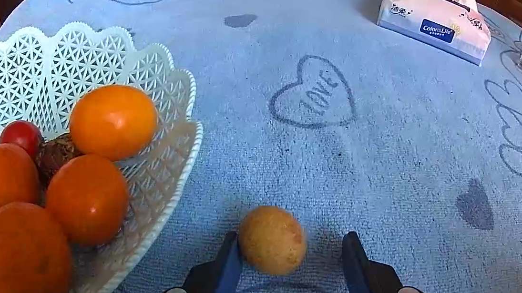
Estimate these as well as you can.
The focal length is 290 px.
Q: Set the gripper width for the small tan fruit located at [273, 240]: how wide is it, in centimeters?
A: 2.8cm
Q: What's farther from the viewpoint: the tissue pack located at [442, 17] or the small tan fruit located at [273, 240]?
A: The tissue pack
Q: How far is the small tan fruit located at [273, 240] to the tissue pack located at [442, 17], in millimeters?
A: 286mm
